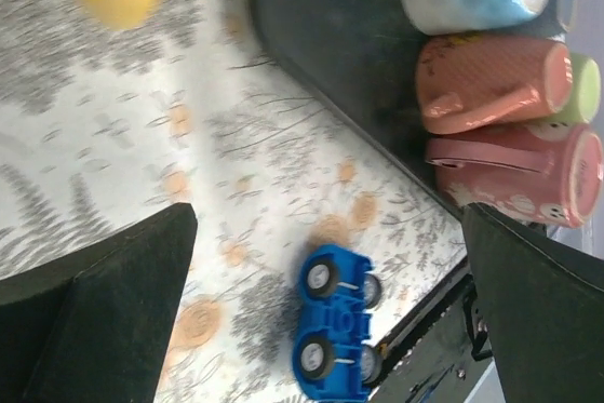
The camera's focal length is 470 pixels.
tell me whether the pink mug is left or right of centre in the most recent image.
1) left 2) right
2) right
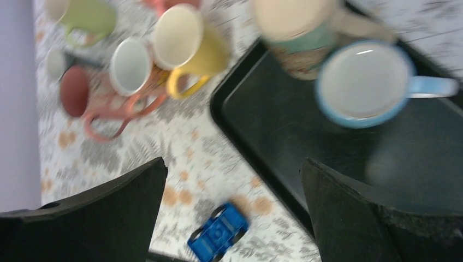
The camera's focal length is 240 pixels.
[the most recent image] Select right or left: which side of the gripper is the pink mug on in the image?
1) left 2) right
1) left
